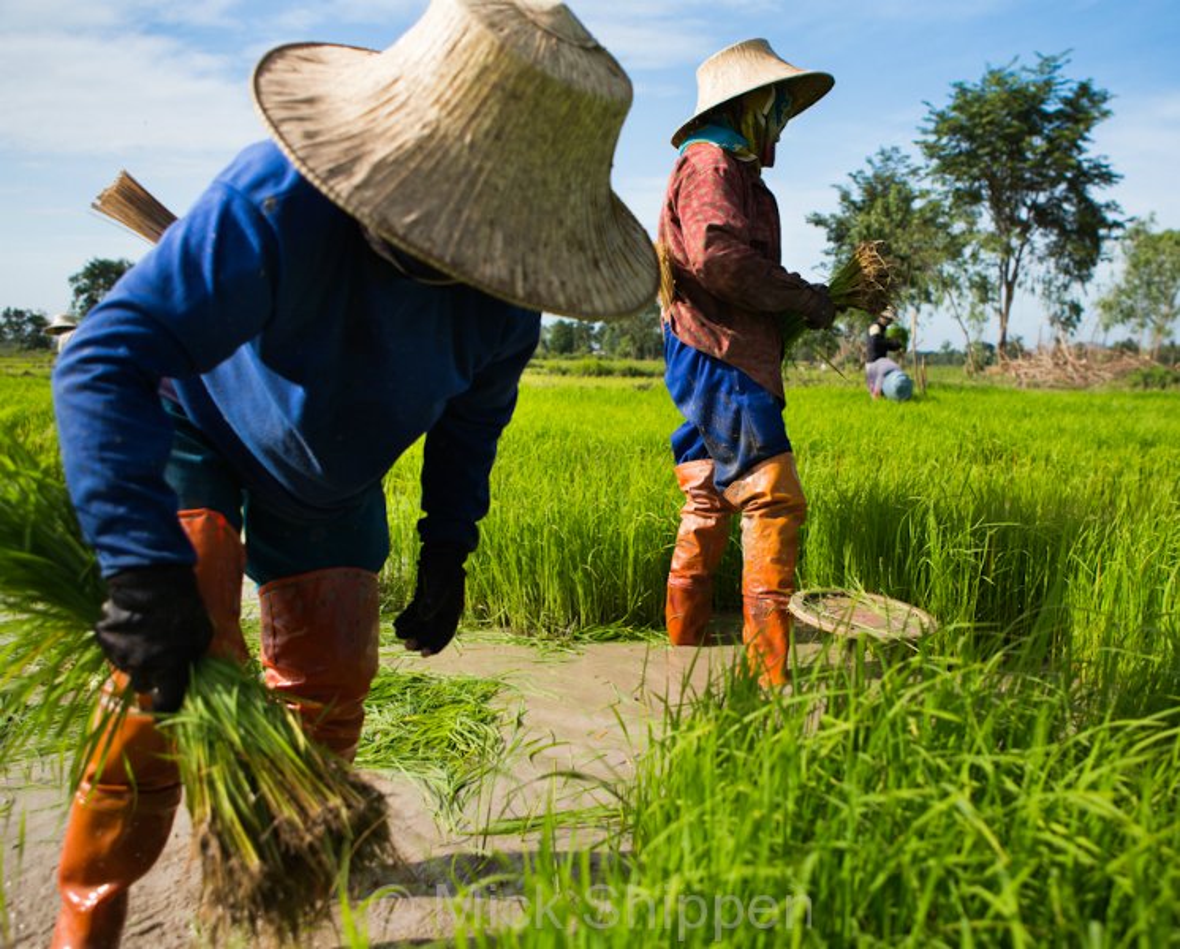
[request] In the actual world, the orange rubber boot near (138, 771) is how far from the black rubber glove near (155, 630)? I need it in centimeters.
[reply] 30cm.
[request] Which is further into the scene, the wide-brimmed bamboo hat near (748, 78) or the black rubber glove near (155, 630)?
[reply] The wide-brimmed bamboo hat.
